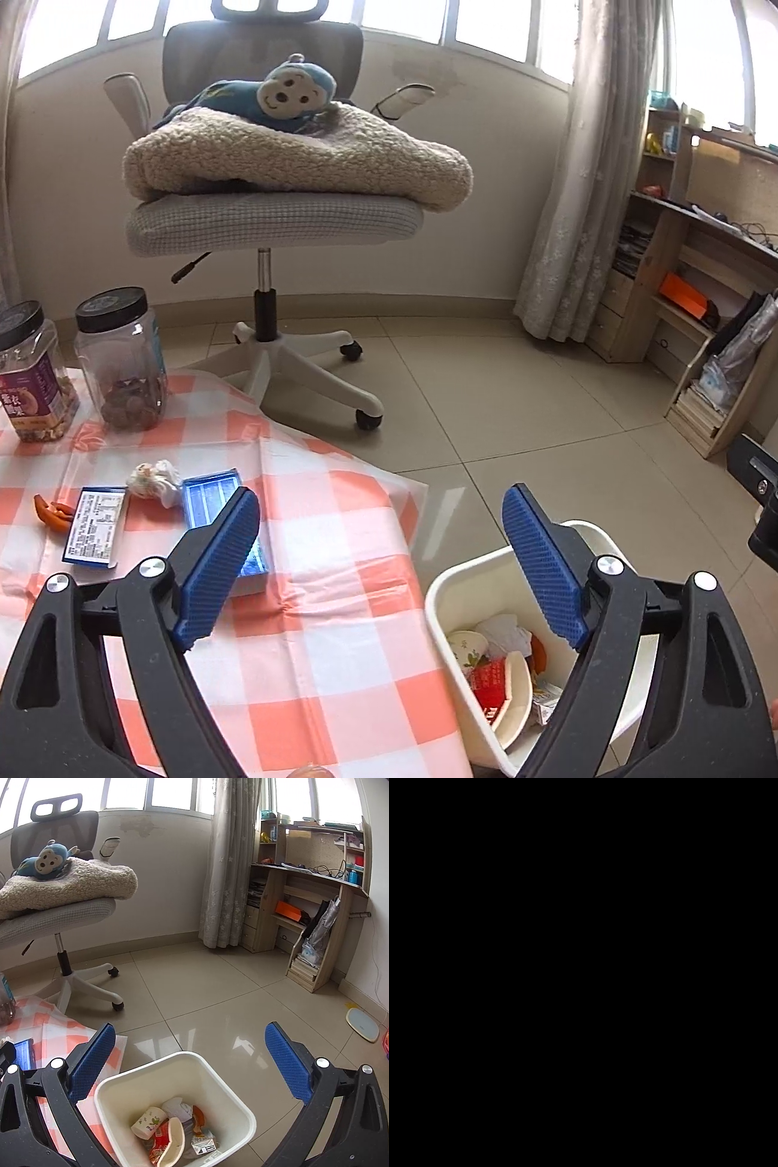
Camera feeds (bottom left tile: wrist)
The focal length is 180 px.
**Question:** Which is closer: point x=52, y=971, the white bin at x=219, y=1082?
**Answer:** the white bin at x=219, y=1082

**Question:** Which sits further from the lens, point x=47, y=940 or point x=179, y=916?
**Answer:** point x=179, y=916

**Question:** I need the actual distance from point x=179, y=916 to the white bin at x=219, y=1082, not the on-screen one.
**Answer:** 131.1 cm

